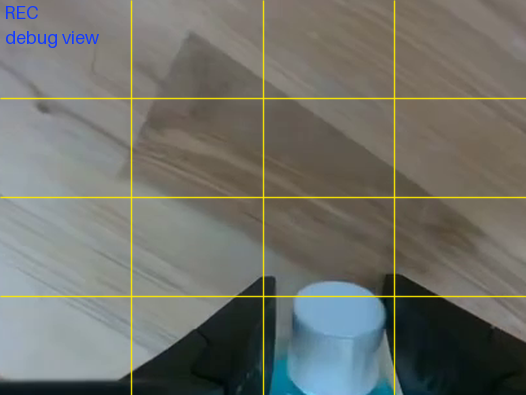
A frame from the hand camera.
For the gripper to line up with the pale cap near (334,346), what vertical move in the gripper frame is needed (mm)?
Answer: down by 5 millimeters
